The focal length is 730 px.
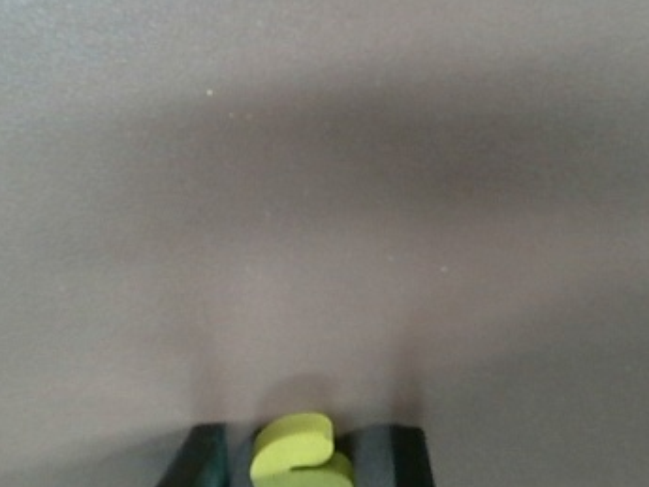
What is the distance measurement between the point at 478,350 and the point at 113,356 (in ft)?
0.249

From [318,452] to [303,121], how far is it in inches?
2.66

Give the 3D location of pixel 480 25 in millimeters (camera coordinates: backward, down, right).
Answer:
(-137, -42, 30)

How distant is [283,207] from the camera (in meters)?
0.145

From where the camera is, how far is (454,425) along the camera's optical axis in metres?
0.160

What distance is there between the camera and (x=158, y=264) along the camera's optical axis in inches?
5.78

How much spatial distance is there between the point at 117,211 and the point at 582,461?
0.377ft

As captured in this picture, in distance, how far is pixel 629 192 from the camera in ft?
0.482

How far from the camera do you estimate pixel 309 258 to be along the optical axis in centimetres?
14.8

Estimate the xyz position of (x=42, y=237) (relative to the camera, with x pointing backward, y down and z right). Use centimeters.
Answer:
(-14.4, -0.1, -5.5)

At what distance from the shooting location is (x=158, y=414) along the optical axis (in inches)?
6.14

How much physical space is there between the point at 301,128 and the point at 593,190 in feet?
0.200

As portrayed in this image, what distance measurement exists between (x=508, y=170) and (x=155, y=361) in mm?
82

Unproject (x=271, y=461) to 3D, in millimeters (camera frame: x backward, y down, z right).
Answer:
(-152, 45, -11)

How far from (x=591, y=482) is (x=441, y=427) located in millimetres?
39

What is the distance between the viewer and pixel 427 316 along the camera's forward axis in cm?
15.3

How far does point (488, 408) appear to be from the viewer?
0.159 metres

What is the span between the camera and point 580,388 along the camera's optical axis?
0.159 meters
